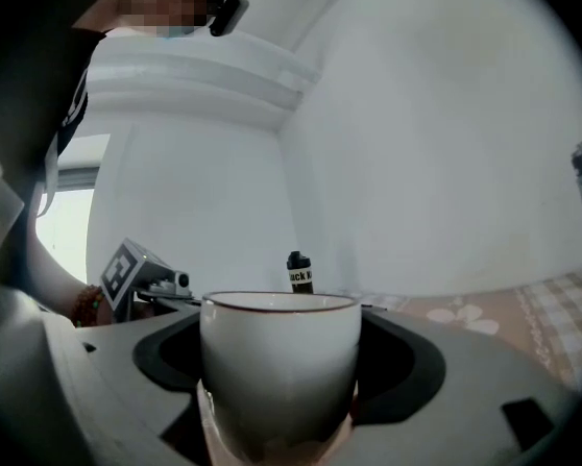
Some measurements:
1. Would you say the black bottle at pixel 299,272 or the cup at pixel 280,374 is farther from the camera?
The black bottle.
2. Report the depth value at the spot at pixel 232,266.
Roughly 716 mm.
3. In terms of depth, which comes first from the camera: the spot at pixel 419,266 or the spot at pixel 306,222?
The spot at pixel 419,266.
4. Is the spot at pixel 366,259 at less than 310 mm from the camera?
No.
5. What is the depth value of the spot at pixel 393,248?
Roughly 483 mm.
